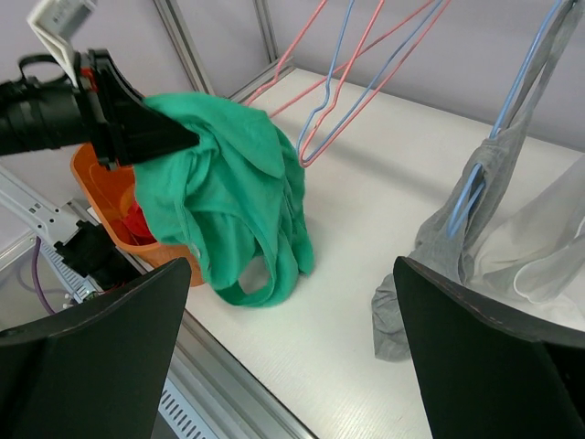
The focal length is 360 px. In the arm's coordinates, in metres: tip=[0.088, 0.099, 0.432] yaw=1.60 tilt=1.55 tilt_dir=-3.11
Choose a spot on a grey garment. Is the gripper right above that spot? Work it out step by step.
Grey garment: pixel (445, 255)
Spot straight below the gripper: (350, 430)
Error right in the image ≈ 0.104 m
Error up in the image ≈ 0.084 m
Image right, in the arm's axes = (cos(yaw), sin(yaw)) = (cos(1.60), sin(1.60)) = (-0.029, 1.000)
Image up, in the arm's axes = (-sin(yaw), cos(yaw)) = (-1.000, -0.029)
Move = error right × image right + error up × image up = 0.104 × (-0.029, 1.000) + 0.084 × (-1.000, -0.029) = (-0.087, 0.102) m
Goal = tip + move = (0.088, 0.099) + (-0.087, 0.102) = (0.001, 0.201) m
Length of the move = √((-0.087)² + 0.102²) = 0.134 m
Lined up (within 0.02 m)? 0.134 ≥ 0.02, so no
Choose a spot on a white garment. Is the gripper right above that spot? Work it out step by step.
White garment: pixel (549, 264)
Spot straight below the gripper: (350, 430)
Error right in the image ≈ 0.220 m
Error up in the image ≈ 0.107 m
Image right, in the arm's axes = (cos(yaw), sin(yaw)) = (cos(1.60), sin(1.60)) = (-0.029, 1.000)
Image up, in the arm's axes = (-sin(yaw), cos(yaw)) = (-1.000, -0.029)
Move = error right × image right + error up × image up = 0.220 × (-0.029, 1.000) + 0.107 × (-1.000, -0.029) = (-0.113, 0.217) m
Goal = tip + move = (0.088, 0.099) + (-0.113, 0.217) = (-0.025, 0.316) m
Length of the move = √((-0.113)² + 0.217²) = 0.245 m
Lined up (within 0.02 m)? 0.245 ≥ 0.02, so no
